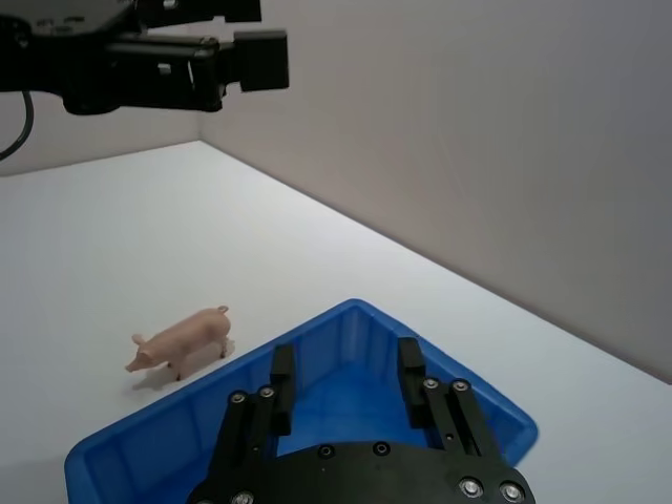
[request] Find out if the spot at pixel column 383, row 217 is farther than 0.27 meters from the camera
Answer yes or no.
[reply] yes
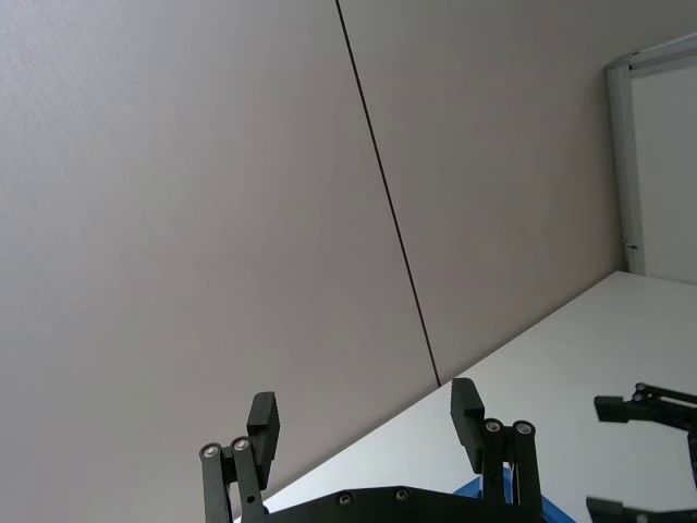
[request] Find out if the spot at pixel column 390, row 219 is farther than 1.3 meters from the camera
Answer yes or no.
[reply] no
